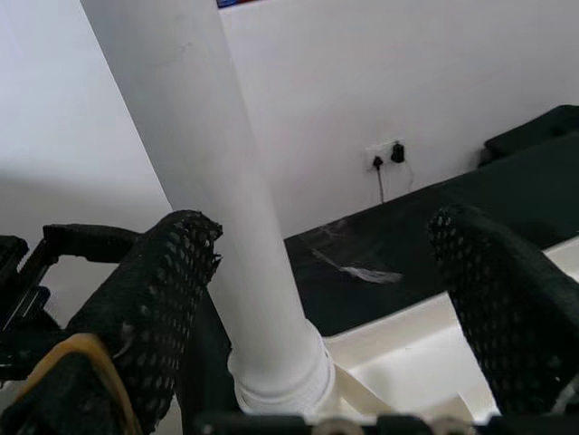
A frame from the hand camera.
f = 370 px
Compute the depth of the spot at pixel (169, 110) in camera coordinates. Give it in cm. 14.7 cm.
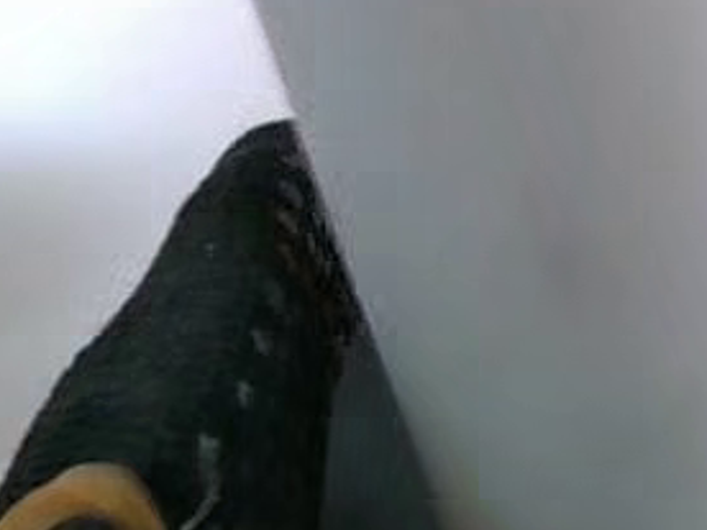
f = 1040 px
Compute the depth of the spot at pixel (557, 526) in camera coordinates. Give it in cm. 7.1 cm.
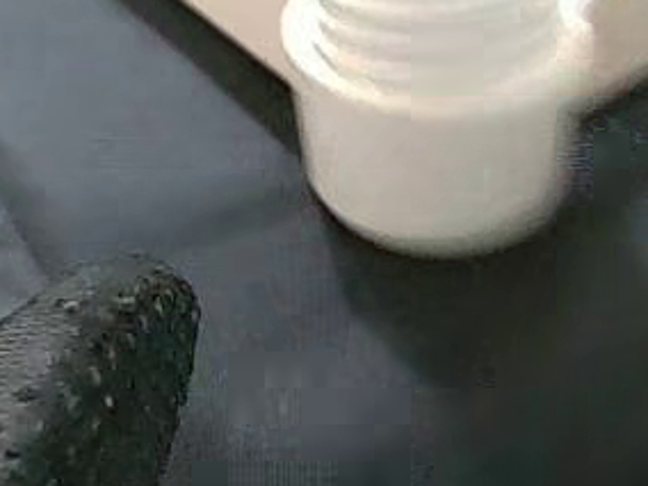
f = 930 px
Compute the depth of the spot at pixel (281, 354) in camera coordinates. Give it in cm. 15.7 cm.
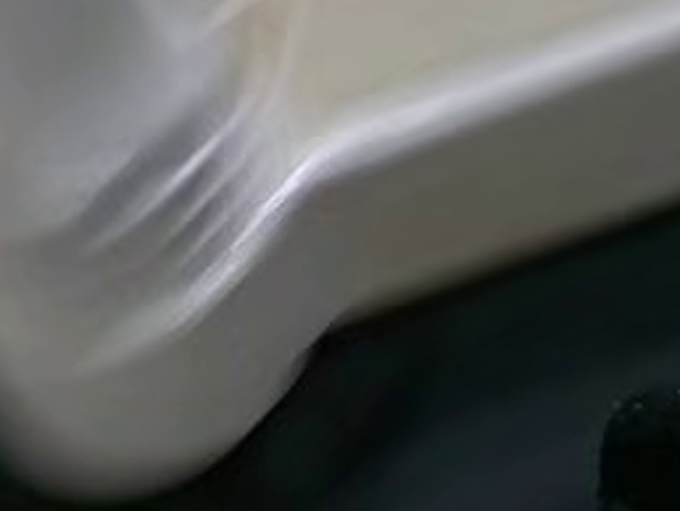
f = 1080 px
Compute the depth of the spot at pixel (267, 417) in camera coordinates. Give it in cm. 18.0 cm.
